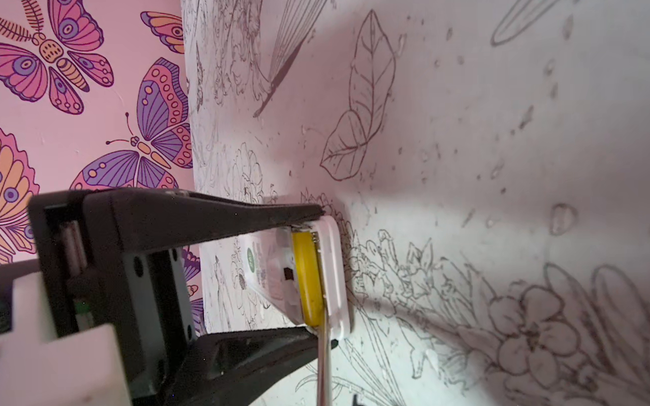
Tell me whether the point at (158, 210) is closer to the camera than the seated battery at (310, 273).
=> yep
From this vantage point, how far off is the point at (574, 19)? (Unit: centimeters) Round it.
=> around 7 cm
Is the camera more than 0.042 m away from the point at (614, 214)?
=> yep
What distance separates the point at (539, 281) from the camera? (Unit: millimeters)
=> around 77 mm
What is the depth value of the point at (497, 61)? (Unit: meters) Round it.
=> around 0.09 m
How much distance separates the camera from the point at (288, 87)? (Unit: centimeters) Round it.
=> around 20 cm
